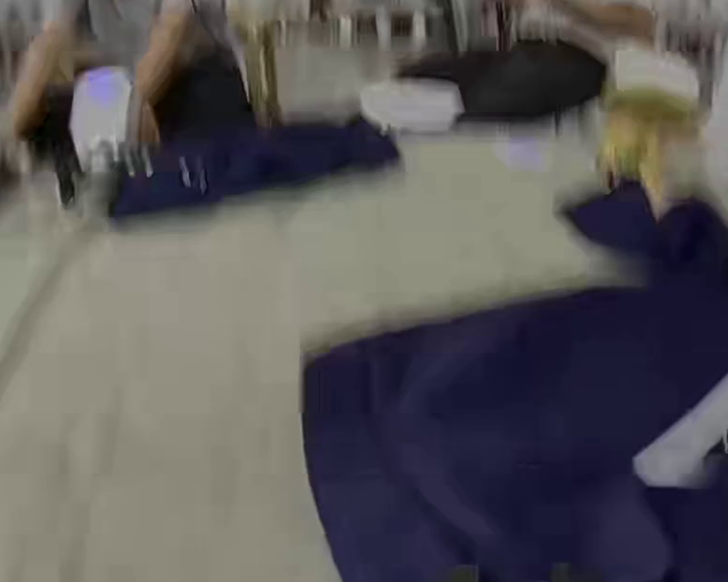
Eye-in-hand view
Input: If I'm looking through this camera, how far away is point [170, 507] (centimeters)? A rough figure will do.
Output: 34 centimeters.
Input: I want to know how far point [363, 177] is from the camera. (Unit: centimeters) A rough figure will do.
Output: 80 centimeters.
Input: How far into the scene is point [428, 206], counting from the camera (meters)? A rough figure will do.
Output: 0.71 meters.
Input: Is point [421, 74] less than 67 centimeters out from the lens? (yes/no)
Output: No.
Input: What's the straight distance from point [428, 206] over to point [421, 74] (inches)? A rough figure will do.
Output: 37 inches.
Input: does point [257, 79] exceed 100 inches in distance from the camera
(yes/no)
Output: No.
